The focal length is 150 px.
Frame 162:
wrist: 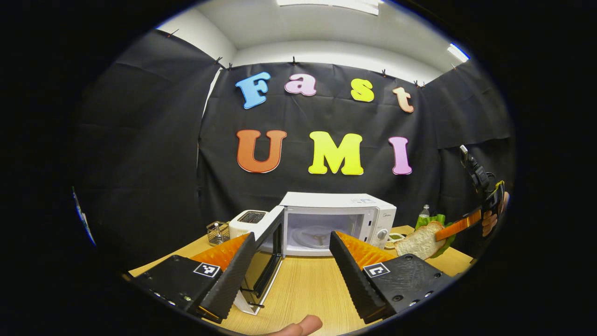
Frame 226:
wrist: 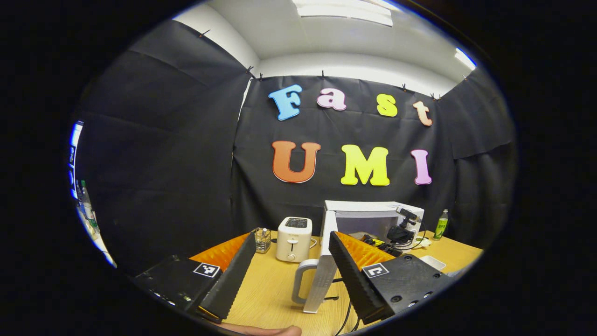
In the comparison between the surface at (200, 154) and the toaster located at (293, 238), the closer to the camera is the toaster located at (293, 238).
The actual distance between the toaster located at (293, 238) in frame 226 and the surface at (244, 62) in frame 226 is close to 1550 mm.
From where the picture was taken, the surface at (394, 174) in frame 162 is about 793 mm away.
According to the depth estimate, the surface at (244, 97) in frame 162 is 839 mm from the camera.
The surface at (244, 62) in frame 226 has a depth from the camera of 963 mm.
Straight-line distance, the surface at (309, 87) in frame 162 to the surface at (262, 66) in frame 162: 437 mm.
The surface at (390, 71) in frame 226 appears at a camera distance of 967 mm.
